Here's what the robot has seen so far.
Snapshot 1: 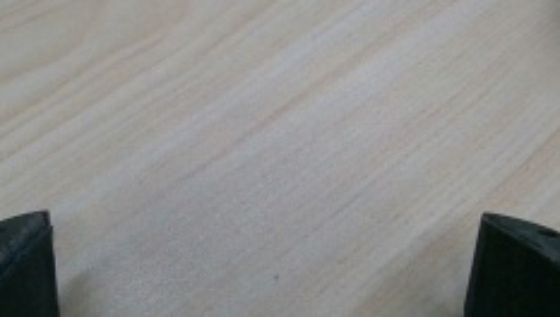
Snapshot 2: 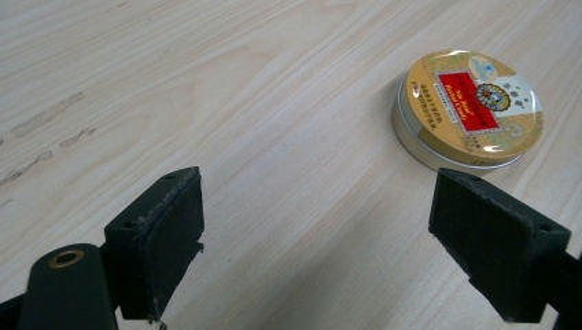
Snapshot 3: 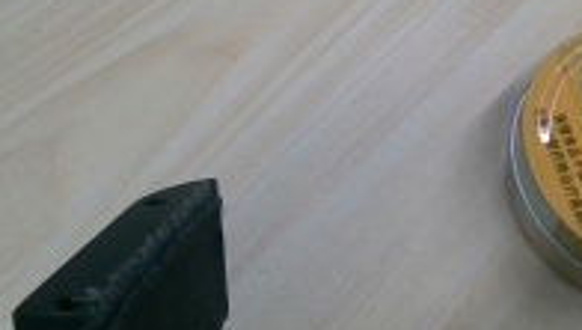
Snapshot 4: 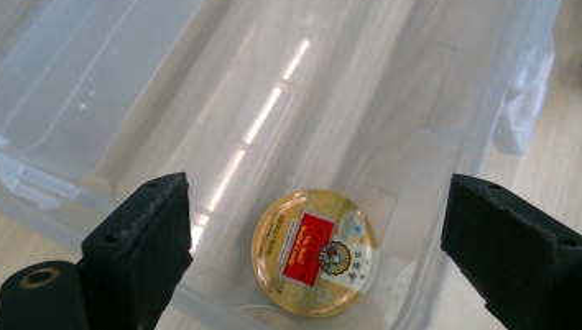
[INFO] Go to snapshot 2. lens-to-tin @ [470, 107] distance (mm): 150
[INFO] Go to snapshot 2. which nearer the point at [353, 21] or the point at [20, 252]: point at [20, 252]
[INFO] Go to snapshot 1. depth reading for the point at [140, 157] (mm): 120
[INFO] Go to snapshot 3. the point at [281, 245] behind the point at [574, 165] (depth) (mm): 27
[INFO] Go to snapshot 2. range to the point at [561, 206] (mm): 154
